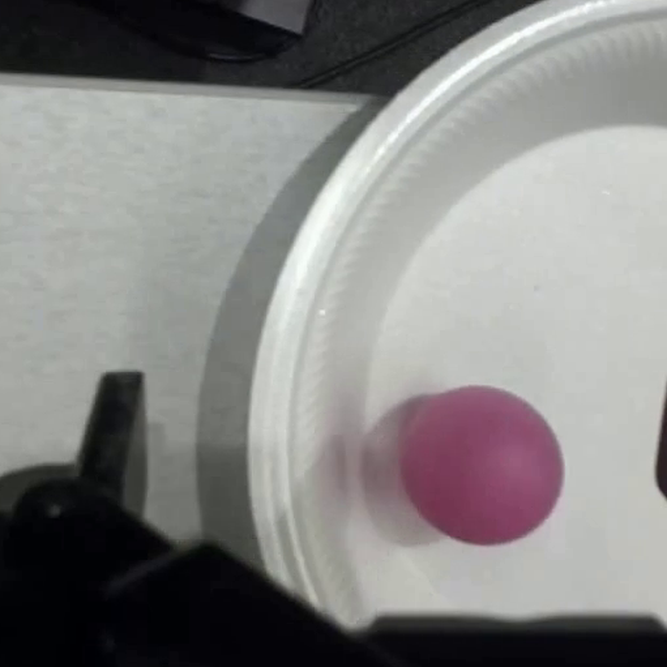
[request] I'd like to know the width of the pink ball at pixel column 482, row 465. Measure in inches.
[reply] 1.5 in
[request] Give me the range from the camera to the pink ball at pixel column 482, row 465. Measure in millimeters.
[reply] 223 mm
